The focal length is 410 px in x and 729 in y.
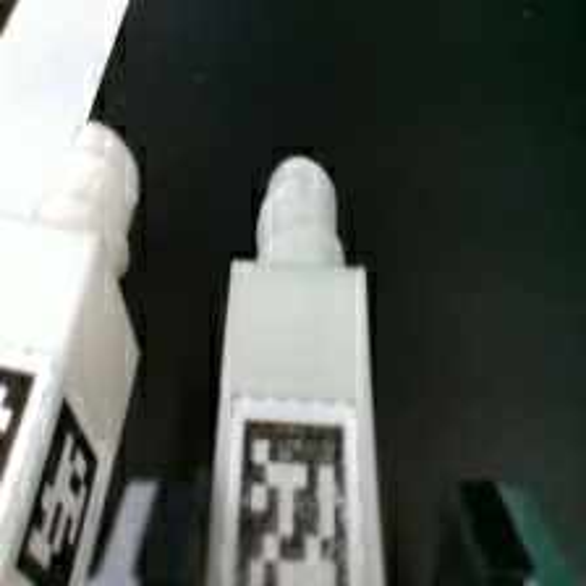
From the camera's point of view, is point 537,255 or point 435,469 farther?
point 537,255

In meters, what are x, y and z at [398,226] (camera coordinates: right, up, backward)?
(0.033, 0.011, -0.134)

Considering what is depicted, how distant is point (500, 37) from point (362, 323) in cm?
11.8

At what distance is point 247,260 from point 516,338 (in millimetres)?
81

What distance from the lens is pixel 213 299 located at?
123 millimetres

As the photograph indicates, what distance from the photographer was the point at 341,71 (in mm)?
157

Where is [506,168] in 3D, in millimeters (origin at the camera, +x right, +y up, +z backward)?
(72, 23, -143)

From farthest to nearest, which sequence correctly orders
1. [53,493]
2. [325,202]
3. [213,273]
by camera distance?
[213,273]
[325,202]
[53,493]

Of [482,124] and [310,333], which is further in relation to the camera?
[482,124]

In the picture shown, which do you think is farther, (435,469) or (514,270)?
(514,270)

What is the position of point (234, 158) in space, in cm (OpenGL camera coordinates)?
(-2.2, 2.5, -14.2)

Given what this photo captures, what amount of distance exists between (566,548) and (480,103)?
0.091m

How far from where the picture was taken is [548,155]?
0.145 m

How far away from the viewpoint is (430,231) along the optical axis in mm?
133

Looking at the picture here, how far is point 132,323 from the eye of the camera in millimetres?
120

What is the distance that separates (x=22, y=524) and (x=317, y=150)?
10.3cm

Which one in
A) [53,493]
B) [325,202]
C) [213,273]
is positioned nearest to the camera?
[53,493]

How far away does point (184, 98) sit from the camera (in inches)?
5.96

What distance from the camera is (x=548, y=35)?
6.58 inches

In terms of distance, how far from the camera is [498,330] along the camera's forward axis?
0.121 metres

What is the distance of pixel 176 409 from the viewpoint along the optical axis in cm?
11.1
